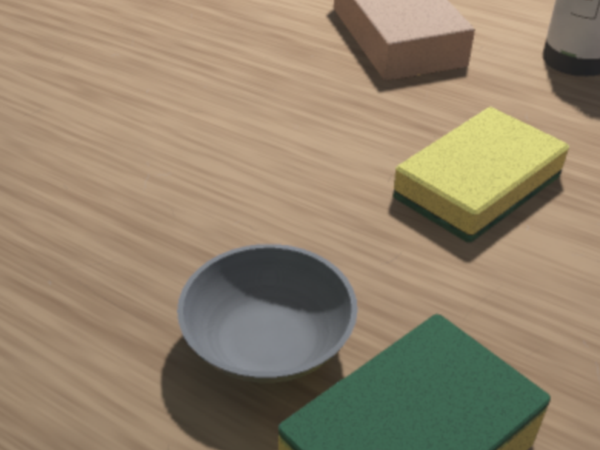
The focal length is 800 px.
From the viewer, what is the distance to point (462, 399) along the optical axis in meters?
0.356

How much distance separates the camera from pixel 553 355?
1.392 ft

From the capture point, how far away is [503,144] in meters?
0.519

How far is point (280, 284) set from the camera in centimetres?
44.5

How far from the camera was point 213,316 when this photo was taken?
0.429 meters

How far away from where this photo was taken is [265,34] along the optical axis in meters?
0.677

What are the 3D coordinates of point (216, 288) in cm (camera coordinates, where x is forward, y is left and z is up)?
(43.5, 4.6, -3.5)

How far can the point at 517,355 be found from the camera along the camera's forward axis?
424 millimetres

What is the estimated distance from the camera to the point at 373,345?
1.402 feet

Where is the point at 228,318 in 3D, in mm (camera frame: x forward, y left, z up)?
(434, 39, -51)

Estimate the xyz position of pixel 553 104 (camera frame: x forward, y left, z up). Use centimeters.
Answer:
(59.8, -18.1, 8.5)

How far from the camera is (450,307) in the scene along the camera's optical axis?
449 millimetres
